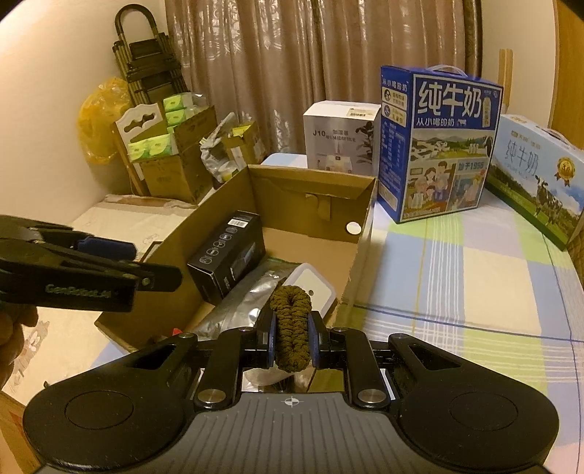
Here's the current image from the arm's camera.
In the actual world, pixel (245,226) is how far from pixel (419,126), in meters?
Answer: Somewhere around 0.312 m.
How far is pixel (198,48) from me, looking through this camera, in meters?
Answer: Somewhere near 1.387 m.
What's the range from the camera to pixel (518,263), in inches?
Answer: Depth: 14.8 in.
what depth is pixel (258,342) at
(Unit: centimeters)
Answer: Estimated at 9.3 cm.
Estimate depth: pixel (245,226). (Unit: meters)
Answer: The depth is 0.388 m.
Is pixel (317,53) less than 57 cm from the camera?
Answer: Nope.
